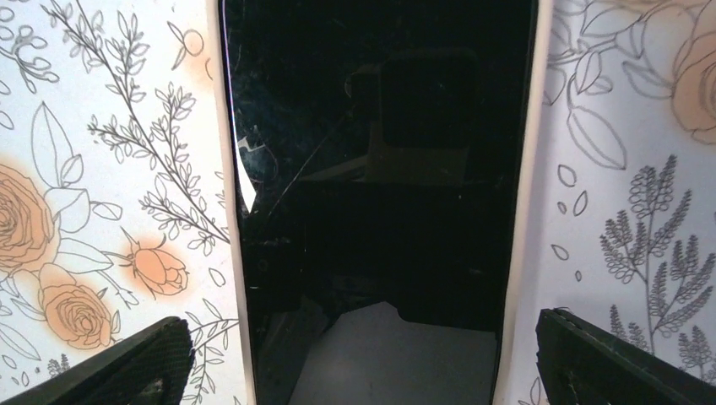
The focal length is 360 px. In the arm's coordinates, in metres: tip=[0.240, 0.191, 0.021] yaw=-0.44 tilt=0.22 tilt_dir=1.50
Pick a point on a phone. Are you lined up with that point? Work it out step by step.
Phone: pixel (379, 84)
Where the gripper would land: (371, 305)
Error right in the picture ≈ 0.003 m
Error up in the picture ≈ 0.064 m
Picture right, in the arm's axes = (cos(yaw), sin(yaw)) = (cos(-0.44), sin(-0.44)) = (0.905, -0.426)
Picture up, in the arm's axes = (-sin(yaw), cos(yaw)) = (0.426, 0.905)
Move = error right × picture right + error up × picture up = 0.003 × (0.905, -0.426) + 0.064 × (0.426, 0.905) = (0.030, 0.057) m
Goal = tip + move = (0.240, 0.191) + (0.030, 0.057) = (0.270, 0.248) m
Length of the move = √(0.030² + 0.057²) = 0.064 m
Lined up (within 0.02 m)? 0.064 ≥ 0.02, so no
